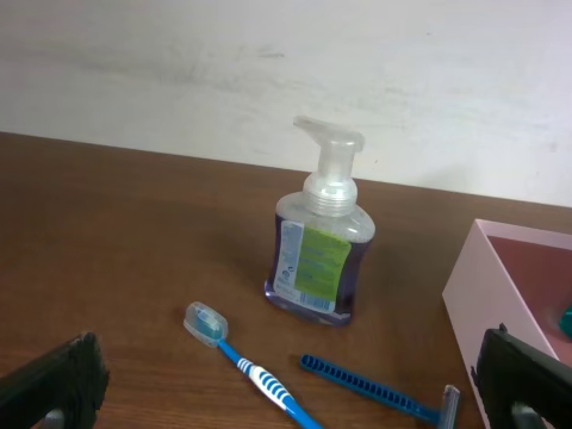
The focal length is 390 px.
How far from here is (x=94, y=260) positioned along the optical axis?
37.8cm

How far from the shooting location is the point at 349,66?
549 mm

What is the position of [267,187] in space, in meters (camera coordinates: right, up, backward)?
(-0.027, 0.039, -0.566)

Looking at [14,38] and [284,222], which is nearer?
[284,222]

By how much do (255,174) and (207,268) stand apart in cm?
24.2

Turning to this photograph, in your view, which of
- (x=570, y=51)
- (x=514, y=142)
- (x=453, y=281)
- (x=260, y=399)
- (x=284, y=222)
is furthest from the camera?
(x=514, y=142)

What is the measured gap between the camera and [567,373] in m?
0.069

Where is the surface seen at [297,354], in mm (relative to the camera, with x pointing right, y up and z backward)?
(9, -112, -308)

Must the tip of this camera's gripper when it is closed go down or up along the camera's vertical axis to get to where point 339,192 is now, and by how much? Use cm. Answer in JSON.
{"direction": "up", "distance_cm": 5.0}

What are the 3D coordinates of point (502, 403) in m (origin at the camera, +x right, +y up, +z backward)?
(0.048, -0.042, -0.084)

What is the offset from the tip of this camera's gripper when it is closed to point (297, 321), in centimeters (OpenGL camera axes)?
(0.9, -6.0, -24.5)

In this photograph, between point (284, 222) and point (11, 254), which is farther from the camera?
point (11, 254)

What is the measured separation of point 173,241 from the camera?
421mm

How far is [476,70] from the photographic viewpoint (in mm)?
543

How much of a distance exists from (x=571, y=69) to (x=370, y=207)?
34.9cm

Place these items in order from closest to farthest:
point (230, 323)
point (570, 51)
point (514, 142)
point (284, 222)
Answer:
point (284, 222)
point (230, 323)
point (570, 51)
point (514, 142)

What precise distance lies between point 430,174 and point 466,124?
93mm

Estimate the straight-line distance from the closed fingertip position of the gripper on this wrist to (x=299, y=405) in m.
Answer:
0.201

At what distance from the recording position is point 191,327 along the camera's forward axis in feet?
1.017

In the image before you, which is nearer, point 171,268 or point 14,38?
point 171,268

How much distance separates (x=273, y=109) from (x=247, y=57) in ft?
0.265

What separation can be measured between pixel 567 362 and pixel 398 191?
33.3 centimetres

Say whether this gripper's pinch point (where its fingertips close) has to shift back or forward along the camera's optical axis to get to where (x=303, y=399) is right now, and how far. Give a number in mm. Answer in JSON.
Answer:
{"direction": "forward", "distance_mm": 178}

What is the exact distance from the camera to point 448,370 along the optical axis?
1.022ft

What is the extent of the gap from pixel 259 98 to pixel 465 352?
0.433 m

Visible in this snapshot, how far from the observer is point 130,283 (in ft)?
1.168

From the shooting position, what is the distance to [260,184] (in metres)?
0.571
